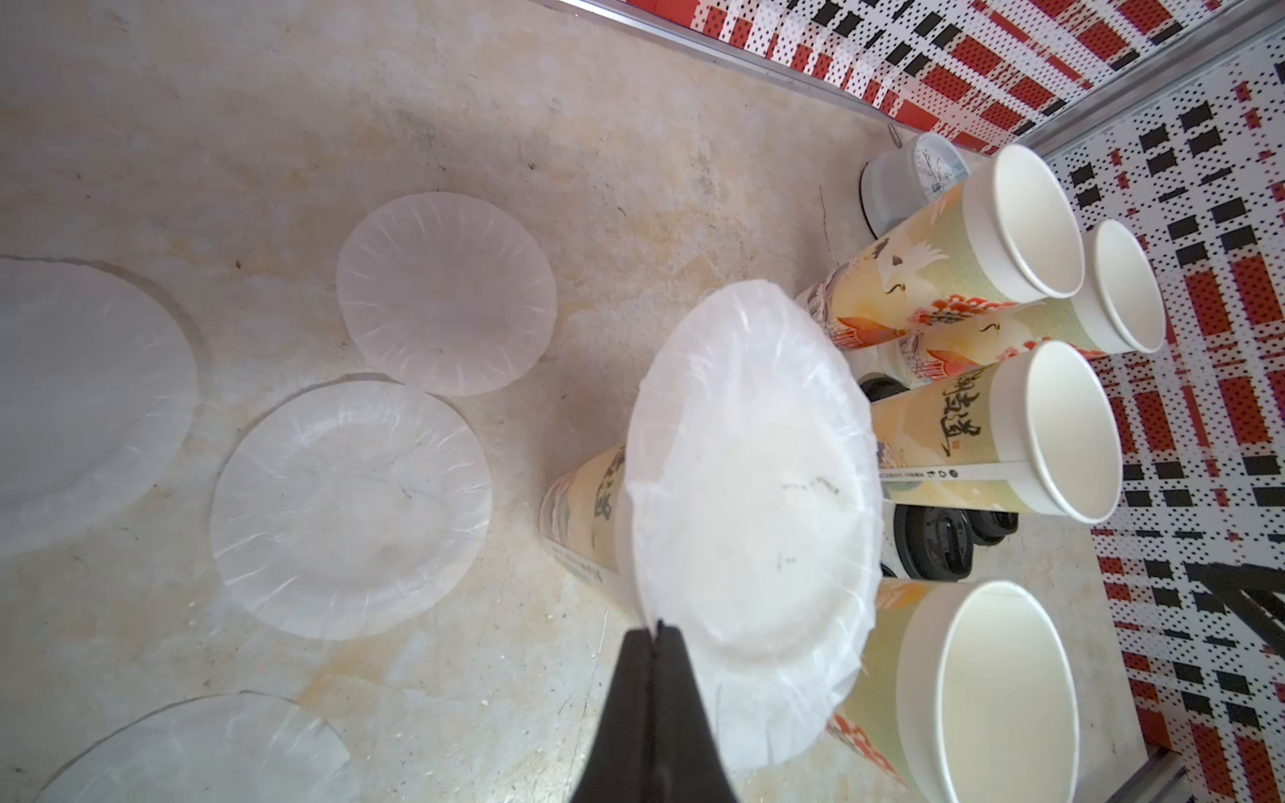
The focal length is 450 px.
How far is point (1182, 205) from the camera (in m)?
0.530
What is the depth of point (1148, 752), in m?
0.535
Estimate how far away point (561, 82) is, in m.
0.337
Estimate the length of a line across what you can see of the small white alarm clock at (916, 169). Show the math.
Physical size ≈ 11.7 cm
Endpoints: (862, 208), (952, 145)
Size in the image = √((952 − 862)² + (208 − 145)²) = 110 px
